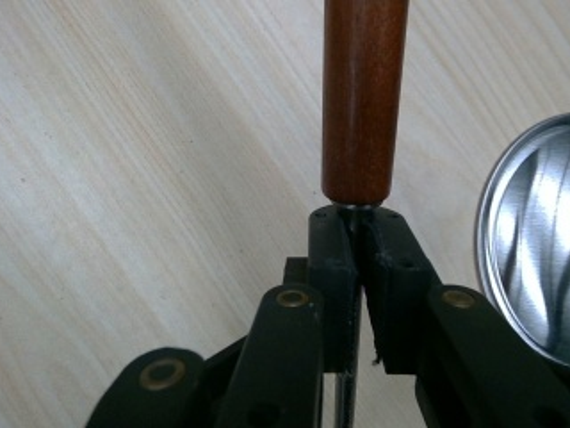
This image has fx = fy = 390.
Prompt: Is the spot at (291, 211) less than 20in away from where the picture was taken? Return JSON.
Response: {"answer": true}

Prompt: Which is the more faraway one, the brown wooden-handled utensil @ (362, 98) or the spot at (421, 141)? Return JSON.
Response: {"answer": "spot at (421, 141)"}

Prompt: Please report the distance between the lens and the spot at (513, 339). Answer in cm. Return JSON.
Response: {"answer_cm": 5.7}

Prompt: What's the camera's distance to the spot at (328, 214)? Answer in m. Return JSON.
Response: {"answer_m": 0.100}

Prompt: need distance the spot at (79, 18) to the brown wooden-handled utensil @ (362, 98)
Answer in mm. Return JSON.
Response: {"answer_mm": 159}

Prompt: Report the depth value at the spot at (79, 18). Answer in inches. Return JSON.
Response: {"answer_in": 7.1}

